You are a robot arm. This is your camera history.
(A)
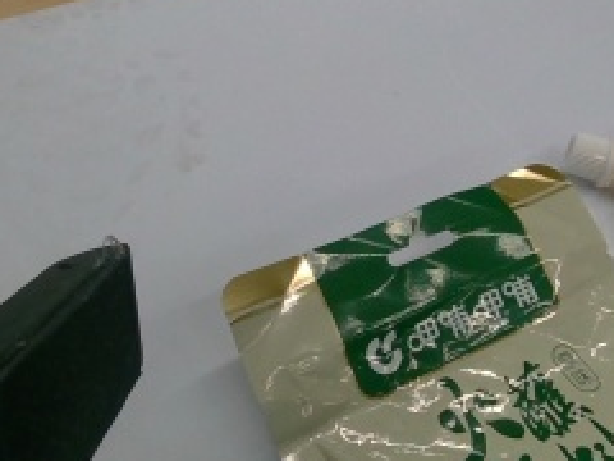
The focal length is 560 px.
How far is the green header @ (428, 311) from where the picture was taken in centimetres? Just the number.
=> 17.5
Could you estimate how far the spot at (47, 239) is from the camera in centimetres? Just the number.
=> 22.5
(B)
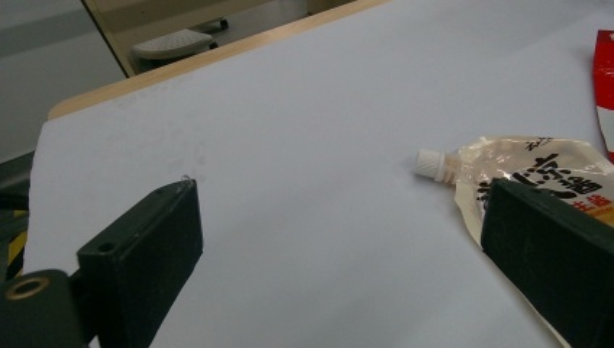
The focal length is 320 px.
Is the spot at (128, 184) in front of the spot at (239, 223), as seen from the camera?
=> No.
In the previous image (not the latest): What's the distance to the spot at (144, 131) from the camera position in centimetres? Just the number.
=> 26.6
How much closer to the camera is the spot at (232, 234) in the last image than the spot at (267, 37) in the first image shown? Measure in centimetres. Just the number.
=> 11.2
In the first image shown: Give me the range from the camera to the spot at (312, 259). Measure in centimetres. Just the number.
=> 17.4
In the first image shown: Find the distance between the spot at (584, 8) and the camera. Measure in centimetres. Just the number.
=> 31.9
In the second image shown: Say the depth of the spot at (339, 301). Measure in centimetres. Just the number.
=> 16.7
